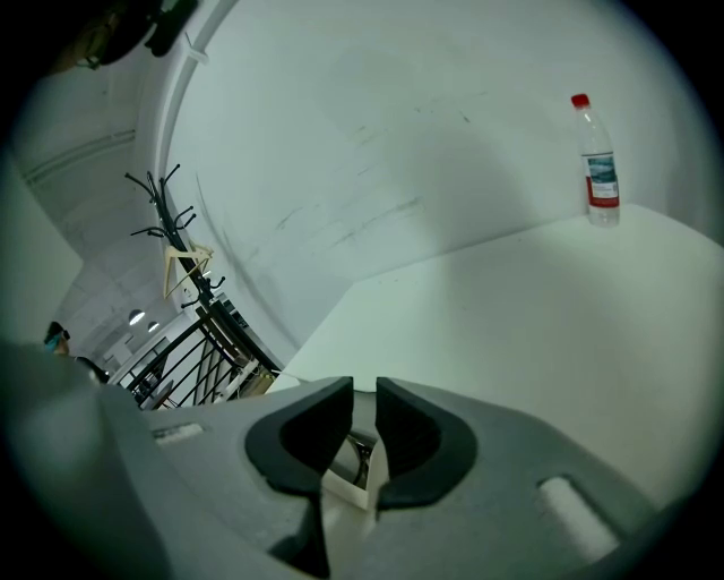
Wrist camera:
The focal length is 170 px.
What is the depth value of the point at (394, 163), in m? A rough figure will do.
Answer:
Estimated at 0.33 meters.
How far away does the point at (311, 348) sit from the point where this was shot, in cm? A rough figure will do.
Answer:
33 centimeters or so.
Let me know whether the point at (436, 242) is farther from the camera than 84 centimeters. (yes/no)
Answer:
No.
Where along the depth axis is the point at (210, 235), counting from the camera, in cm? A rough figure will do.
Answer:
Estimated at 82 centimeters.
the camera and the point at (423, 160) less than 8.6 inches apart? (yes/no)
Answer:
No.
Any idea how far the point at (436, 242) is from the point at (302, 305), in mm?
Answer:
Approximately 607 millimeters.
